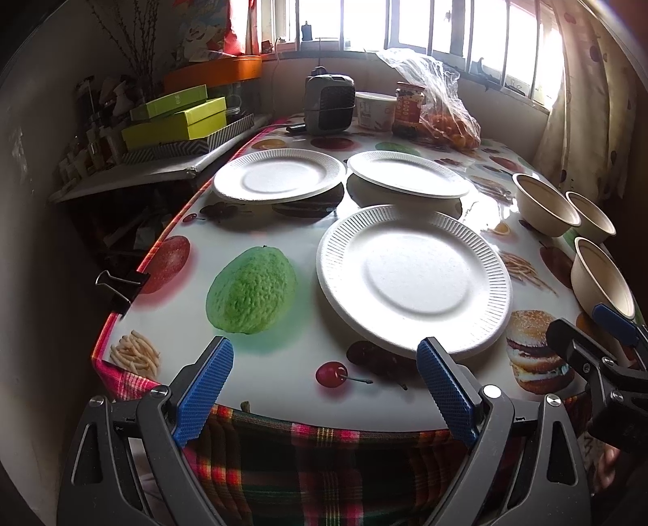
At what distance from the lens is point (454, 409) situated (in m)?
0.069

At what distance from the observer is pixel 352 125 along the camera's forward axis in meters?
0.552

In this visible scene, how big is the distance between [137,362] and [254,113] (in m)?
0.824

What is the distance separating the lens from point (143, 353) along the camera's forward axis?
149 mm

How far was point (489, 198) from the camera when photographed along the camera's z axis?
31.1 centimetres

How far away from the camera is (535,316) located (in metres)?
0.167

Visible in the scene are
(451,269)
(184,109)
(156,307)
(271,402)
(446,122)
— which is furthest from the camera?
(446,122)

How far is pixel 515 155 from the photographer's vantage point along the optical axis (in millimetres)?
499

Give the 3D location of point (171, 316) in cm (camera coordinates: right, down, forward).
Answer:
(-12.3, 3.6, 17.4)

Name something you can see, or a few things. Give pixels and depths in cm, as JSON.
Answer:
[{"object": "white tub", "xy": [374, 109], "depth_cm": 48.4}, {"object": "red jar", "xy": [409, 107], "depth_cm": 43.8}, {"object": "binder clip", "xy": [119, 283], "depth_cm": 19.2}, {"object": "small grey heater", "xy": [328, 103], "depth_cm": 41.2}]

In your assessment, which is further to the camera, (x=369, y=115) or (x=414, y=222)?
(x=369, y=115)

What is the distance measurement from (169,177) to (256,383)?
44.1 centimetres

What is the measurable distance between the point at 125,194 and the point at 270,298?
90.5 centimetres

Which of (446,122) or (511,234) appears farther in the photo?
(446,122)

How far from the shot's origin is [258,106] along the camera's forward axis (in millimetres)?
687

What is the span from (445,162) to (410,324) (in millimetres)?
380

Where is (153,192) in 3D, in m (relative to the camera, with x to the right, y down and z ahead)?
(-0.583, -0.275, 0.687)

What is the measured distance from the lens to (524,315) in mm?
169
